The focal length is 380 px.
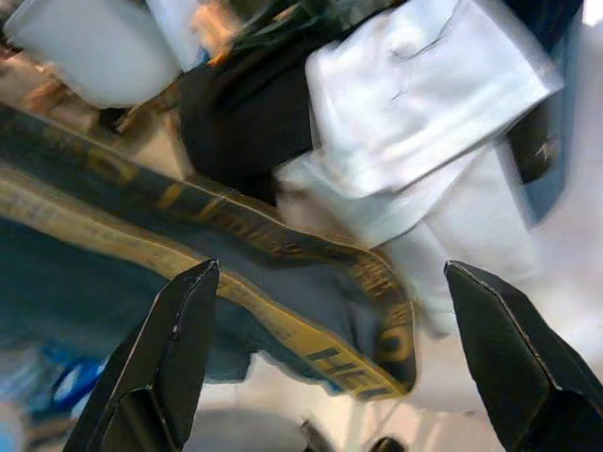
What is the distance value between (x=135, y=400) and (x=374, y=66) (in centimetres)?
19.8

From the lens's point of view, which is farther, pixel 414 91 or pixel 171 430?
pixel 414 91

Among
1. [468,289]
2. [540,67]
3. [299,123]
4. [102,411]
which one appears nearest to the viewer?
[102,411]

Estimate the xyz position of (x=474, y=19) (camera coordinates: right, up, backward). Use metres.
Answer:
(0.086, 0.101, -0.191)

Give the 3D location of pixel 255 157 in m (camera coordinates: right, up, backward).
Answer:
(-0.030, 0.040, -0.243)

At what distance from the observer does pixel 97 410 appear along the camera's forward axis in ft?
0.213

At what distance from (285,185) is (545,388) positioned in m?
0.190

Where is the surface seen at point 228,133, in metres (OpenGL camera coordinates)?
(-0.050, 0.057, -0.252)

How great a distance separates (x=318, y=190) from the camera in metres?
0.234

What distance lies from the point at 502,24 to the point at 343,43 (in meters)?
0.084

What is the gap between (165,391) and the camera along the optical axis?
7.2 centimetres

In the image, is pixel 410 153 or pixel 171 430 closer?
pixel 171 430

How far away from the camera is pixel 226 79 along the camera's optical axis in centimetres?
24.6

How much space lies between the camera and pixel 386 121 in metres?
0.209

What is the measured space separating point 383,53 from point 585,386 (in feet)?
0.611

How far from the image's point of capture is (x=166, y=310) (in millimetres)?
85

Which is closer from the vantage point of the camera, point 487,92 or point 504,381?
point 504,381

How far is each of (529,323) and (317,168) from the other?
161 mm

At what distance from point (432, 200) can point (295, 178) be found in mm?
83

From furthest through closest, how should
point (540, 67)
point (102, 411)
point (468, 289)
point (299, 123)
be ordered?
point (299, 123), point (540, 67), point (468, 289), point (102, 411)

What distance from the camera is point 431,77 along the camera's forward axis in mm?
199

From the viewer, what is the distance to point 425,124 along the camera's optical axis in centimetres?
20.1

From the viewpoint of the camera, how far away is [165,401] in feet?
0.237
